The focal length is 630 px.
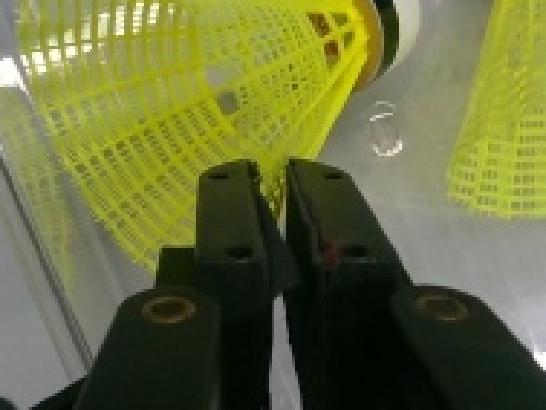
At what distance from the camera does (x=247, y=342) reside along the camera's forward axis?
8.1 cm

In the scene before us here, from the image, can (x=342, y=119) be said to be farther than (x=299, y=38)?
Yes

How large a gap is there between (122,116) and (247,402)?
3.10 inches

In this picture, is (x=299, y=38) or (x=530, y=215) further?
(x=530, y=215)

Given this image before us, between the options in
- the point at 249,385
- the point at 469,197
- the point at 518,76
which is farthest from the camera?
the point at 469,197

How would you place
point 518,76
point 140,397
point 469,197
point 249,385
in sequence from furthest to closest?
point 469,197, point 518,76, point 249,385, point 140,397

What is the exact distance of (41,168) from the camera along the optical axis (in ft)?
0.468

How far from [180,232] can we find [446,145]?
71 millimetres

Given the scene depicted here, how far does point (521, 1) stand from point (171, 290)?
9.9cm

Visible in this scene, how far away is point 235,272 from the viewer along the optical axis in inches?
3.27

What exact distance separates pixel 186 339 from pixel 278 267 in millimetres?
26

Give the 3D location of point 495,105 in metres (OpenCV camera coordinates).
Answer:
(0.043, -0.019, 0.125)

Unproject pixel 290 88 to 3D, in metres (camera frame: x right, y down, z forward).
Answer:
(0.003, -0.025, 0.135)

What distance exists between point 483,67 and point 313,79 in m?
0.035

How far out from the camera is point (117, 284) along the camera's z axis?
0.471 feet

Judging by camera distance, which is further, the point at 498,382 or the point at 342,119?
the point at 342,119

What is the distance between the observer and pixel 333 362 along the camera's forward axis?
0.083m

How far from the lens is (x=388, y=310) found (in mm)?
80

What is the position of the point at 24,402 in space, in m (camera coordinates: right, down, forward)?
(-0.058, 0.046, 0.138)

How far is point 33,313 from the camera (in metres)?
0.141

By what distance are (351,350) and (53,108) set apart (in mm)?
91

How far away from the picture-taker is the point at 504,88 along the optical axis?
0.126 meters

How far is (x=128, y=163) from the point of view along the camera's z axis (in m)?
0.140
